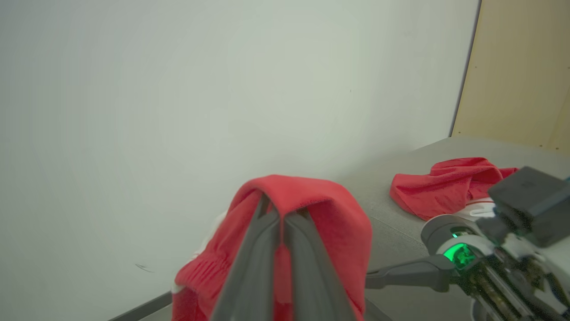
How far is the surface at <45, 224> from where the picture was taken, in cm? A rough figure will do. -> 43 centimeters
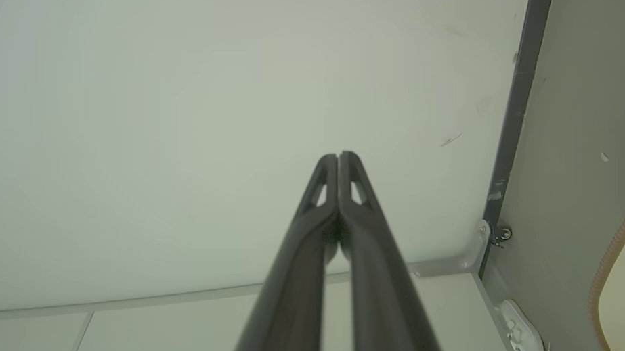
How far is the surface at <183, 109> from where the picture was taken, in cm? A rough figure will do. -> 66 centimeters
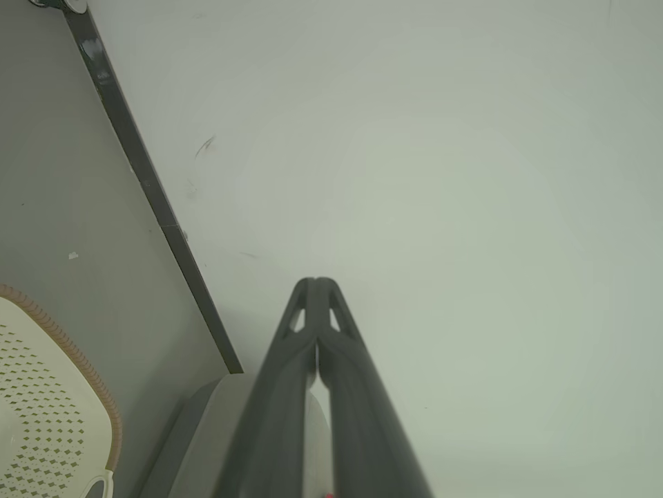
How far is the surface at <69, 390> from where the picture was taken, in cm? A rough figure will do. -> 37 centimeters
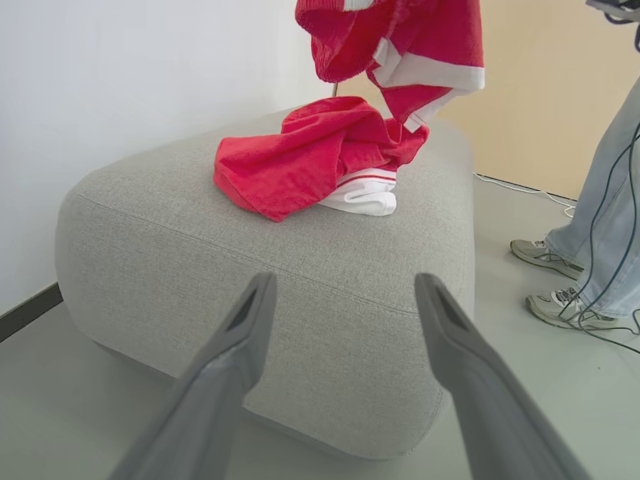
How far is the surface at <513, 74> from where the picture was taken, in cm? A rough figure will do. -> 142 centimeters
